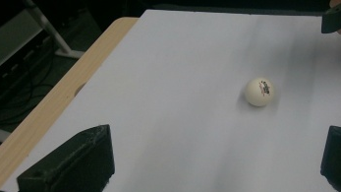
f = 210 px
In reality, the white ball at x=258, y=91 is 3.8 centimetres wide.
